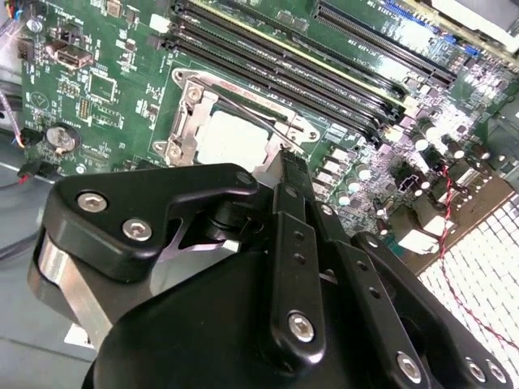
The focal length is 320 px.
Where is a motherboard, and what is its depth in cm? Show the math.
Location: (366, 87)
Edge pixels: (19, 41), (482, 142)
Size in the image = √((482 - 19)² + (142 - 41)²) = 474 px
True size ≈ 29.8 cm
Depth = focal length · true size / size in the image = 320 · 29.8 / 474 = 20.1 cm
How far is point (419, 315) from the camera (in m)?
0.097
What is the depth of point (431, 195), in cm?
23.2
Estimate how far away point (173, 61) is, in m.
0.194
